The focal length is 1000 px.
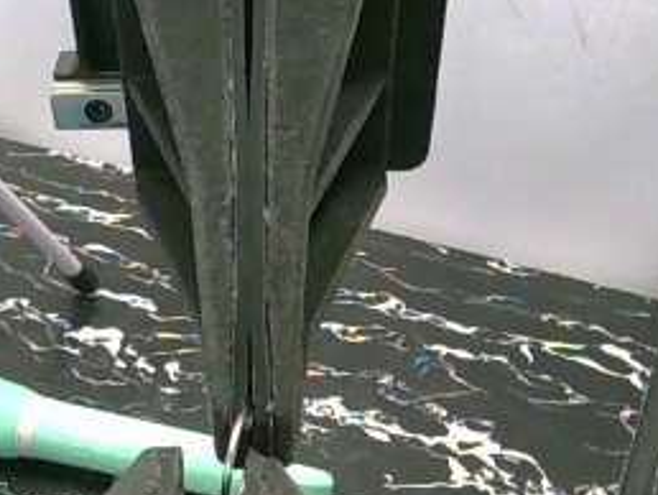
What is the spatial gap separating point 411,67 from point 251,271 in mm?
66

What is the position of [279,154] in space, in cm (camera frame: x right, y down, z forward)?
(-0.8, -1.4, 15.1)

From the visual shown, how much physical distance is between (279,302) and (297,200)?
1.5 cm

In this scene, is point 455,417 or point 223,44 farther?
point 455,417

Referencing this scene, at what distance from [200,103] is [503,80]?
2.242 feet

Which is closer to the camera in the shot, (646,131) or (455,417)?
(455,417)

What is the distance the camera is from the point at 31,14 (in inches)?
37.92

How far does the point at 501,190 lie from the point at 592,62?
0.12 m

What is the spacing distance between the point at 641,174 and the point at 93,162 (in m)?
0.48

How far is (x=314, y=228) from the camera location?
0.18 m

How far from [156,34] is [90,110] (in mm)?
59

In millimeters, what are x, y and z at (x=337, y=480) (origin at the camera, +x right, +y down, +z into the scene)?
(5, 134, 570)

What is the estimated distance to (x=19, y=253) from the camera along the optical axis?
0.77 metres

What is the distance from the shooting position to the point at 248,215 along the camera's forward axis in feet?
0.49

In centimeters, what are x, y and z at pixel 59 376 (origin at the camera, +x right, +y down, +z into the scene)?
(-17.6, 8.4, 63.5)

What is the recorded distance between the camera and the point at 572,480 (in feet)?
1.94

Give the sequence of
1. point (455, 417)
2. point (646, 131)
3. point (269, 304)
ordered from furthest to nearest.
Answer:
point (646, 131), point (455, 417), point (269, 304)

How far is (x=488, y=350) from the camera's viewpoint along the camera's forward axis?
0.71m

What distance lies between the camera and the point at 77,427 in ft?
1.76

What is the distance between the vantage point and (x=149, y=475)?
0.13 metres

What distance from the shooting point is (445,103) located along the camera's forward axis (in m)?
0.84

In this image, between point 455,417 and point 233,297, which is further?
point 455,417

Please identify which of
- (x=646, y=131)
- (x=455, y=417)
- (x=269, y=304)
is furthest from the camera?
(x=646, y=131)
